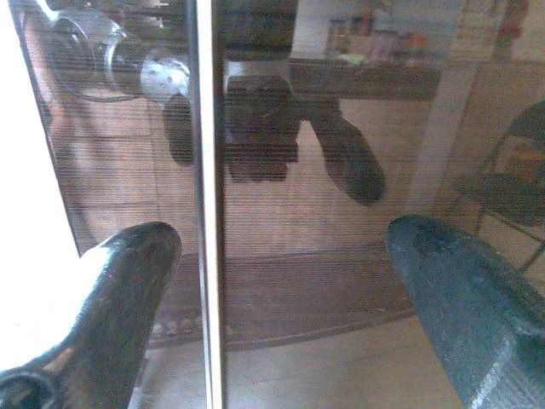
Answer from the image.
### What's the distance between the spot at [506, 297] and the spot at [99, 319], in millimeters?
~73 millimeters

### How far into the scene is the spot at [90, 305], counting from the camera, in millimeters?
~61 millimeters

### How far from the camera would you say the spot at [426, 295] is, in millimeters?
~81 millimeters

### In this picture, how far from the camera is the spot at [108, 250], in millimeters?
~78 millimeters

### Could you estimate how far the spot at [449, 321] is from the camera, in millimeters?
~72 millimeters

